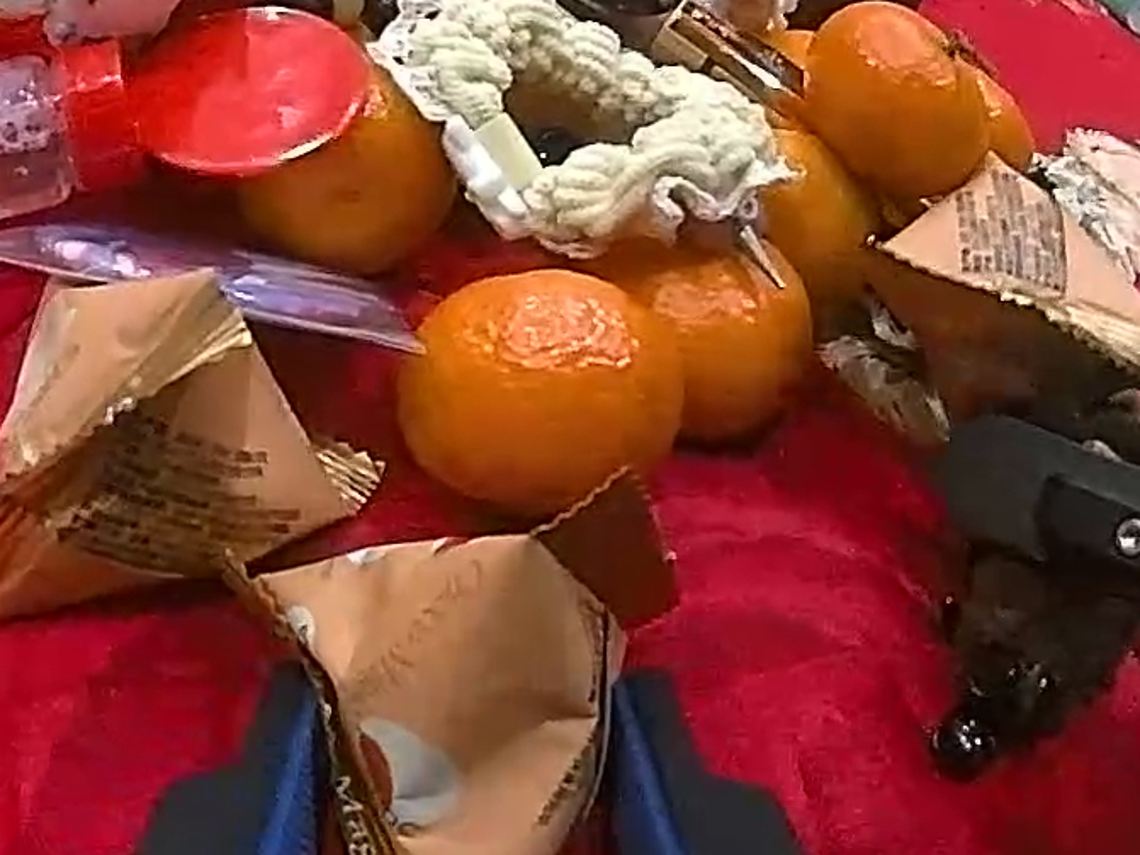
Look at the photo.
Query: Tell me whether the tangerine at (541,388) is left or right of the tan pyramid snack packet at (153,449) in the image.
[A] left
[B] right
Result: B
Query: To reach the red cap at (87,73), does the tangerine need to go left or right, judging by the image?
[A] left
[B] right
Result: A
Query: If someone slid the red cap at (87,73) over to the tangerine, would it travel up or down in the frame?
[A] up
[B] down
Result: B
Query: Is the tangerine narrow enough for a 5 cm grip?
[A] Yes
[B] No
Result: A
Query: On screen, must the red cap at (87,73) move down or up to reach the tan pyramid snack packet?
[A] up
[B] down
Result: B
